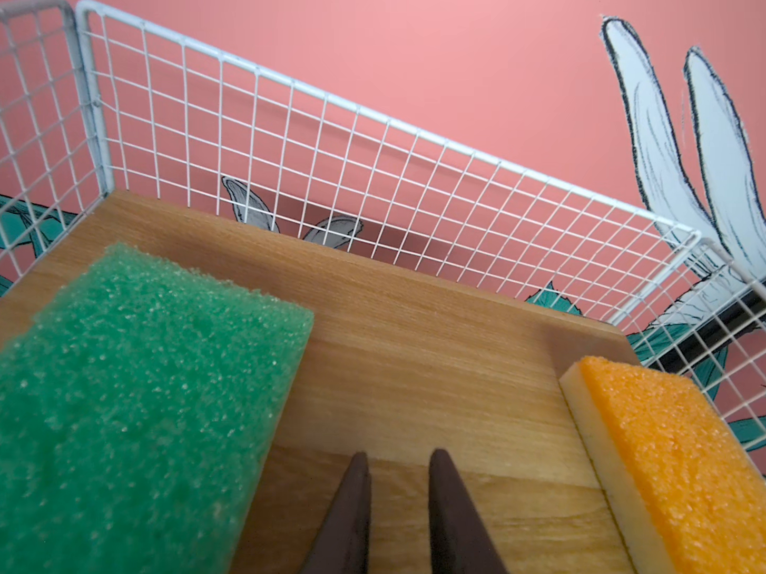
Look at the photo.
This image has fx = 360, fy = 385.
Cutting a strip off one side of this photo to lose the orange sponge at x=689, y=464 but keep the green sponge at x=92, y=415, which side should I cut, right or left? right
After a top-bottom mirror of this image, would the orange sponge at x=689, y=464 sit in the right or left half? right
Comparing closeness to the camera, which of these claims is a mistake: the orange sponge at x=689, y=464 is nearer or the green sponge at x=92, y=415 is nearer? the orange sponge is nearer
